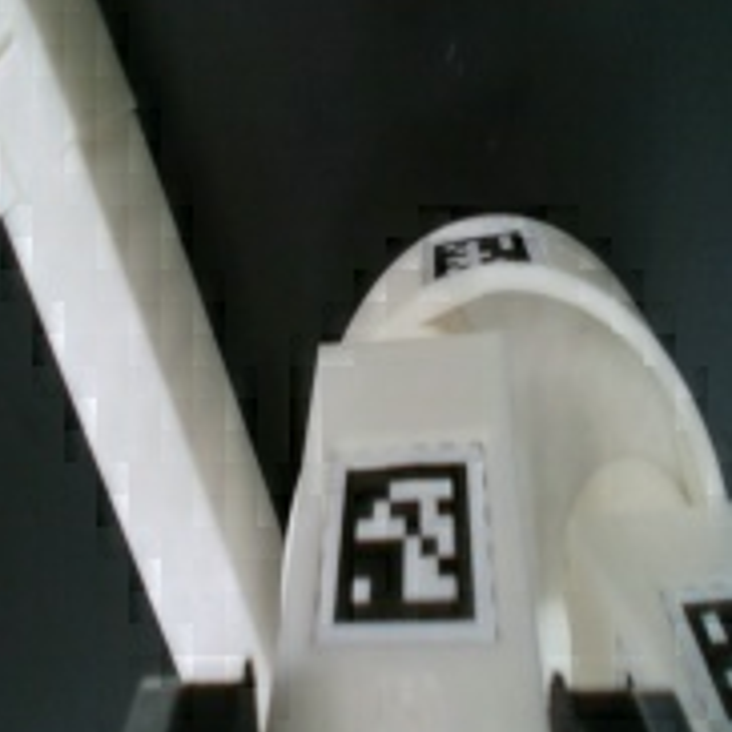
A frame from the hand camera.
Prompt: Out of the slanted bar located at (86, 311) and the white leg block located at (408, 553), which is closer in?
Response: the white leg block

Prompt: Of the two, the point at (392, 436) and the point at (178, 74), which one is farther back?
Response: the point at (178, 74)

Prompt: Does the gap between the lens and the point at (195, 303) exceed 80 millimetres? Write 1 for yes and 0 for no.
Response: 1

Prompt: how far between the point at (440, 90) and the point at (178, 74)
Don't use digits.
Response: sixty-six millimetres

Prompt: Give me the range from the camera to the point at (685, 223). Don't use digits.
Response: one hundred fifty-eight millimetres

